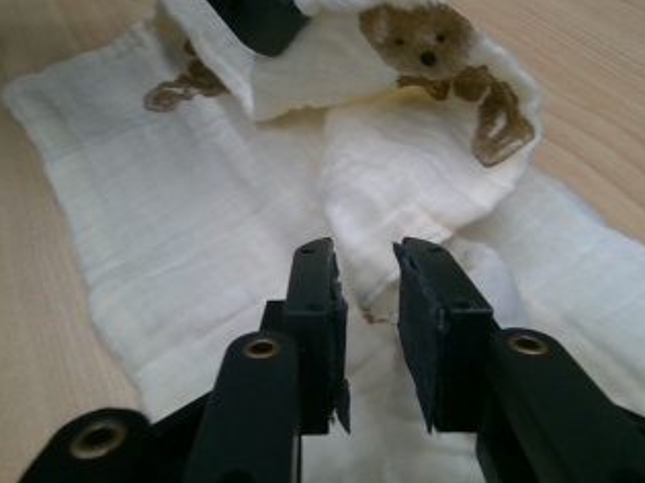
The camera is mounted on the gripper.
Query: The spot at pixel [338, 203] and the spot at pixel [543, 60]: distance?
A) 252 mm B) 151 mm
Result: B
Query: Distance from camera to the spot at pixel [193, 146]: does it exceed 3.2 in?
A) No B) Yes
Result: B
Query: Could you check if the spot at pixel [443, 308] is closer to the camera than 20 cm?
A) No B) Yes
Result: B
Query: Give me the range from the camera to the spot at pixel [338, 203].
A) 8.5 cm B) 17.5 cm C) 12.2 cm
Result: C
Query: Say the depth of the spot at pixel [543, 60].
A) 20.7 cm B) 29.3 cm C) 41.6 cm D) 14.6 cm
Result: A
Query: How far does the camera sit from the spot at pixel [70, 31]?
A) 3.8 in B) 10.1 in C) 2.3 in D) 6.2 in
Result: B
